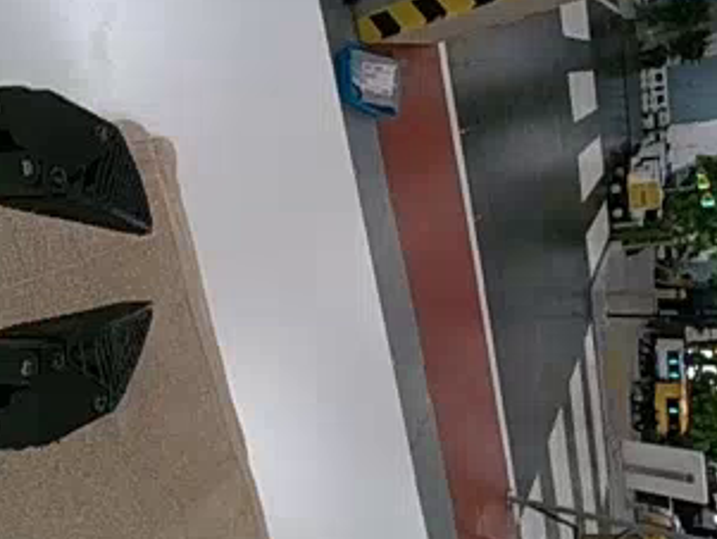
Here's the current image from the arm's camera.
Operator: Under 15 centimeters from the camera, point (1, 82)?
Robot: No
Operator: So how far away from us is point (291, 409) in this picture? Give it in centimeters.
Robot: 40.8 centimeters
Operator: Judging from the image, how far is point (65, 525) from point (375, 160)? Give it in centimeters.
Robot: 199.4 centimeters
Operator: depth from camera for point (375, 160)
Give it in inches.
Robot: 84.5 inches
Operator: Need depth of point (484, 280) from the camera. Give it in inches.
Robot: 127.2 inches
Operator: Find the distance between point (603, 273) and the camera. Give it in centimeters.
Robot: 682.6 centimeters
